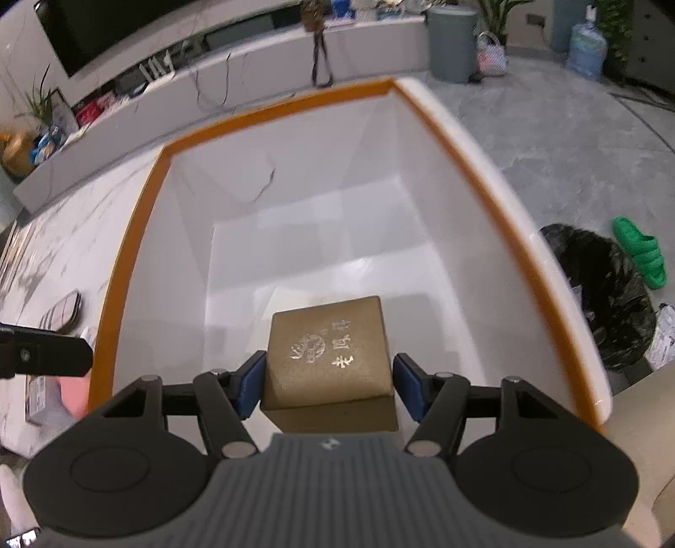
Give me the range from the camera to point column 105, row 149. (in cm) Somewhere near 145.6 centimetres.
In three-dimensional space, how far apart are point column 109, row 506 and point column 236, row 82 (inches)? That's roughly 69.3 inches.
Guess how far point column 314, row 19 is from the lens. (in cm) It's about 114.6 centimetres away.
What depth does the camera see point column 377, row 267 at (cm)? Depth: 25.3 centimetres.
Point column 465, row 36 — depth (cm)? Close to 102.4 centimetres.
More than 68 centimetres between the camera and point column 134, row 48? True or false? true
